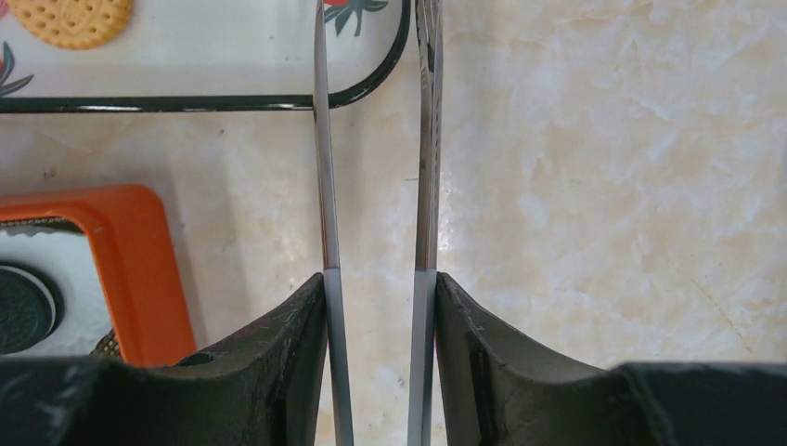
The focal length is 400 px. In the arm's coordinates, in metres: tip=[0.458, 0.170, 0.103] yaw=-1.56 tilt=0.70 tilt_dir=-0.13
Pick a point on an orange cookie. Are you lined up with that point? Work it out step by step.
Orange cookie: pixel (74, 23)
Spot straight below the gripper: (368, 236)
Error right in the picture ≈ -0.130 m
Error up in the picture ≈ 0.102 m
Picture right, in the arm's axes = (cos(yaw), sin(yaw)) = (cos(-1.56), sin(-1.56)) = (0.011, -1.000)
Picture up, in the arm's axes = (-sin(yaw), cos(yaw)) = (1.000, 0.011)
Move = error right × picture right + error up × picture up = -0.130 × (0.011, -1.000) + 0.102 × (1.000, 0.011) = (0.101, 0.131) m
Goal = tip + move = (0.458, 0.170) + (0.101, 0.131) = (0.559, 0.301) m
Distance to move = √(0.101² + 0.131²) = 0.165 m
Lined up (within 0.02 m)? 0.165 ≥ 0.02, so no
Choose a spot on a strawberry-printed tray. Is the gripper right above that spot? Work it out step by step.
Strawberry-printed tray: pixel (206, 55)
Spot straight below the gripper: (368, 236)
Error right in the picture ≈ -0.078 m
Error up in the picture ≈ 0.094 m
Picture right, in the arm's axes = (cos(yaw), sin(yaw)) = (cos(-1.56), sin(-1.56)) = (0.011, -1.000)
Picture up, in the arm's axes = (-sin(yaw), cos(yaw)) = (1.000, 0.011)
Move = error right × picture right + error up × picture up = -0.078 × (0.011, -1.000) + 0.094 × (1.000, 0.011) = (0.093, 0.079) m
Goal = tip + move = (0.458, 0.170) + (0.093, 0.079) = (0.551, 0.249) m
Distance to move = √(0.093² + 0.079²) = 0.122 m
Lined up (within 0.02 m)? 0.122 ≥ 0.02, so no
